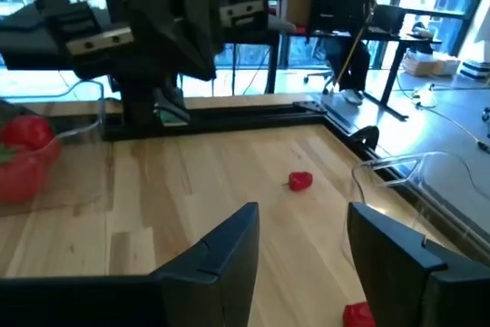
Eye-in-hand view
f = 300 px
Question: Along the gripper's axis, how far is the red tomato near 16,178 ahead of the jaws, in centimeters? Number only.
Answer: 20.1

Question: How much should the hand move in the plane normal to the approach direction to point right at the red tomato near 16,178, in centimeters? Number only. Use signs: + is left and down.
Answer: [+30.6, +7.2]

